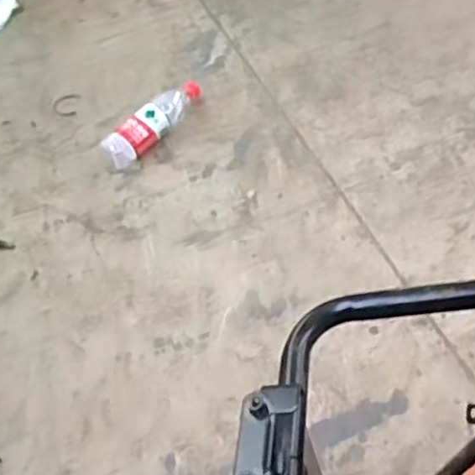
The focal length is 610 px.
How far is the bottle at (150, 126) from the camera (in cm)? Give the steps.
Opposite edges: (109, 159), (198, 84)
True size ≈ 21.2 cm
Size in the image = √((198 - 109)² + (159 - 84)²) = 116 px
Distance from the camera = focal length × true size / size in the image = 610 × 21.2 / 116 = 111.5 cm
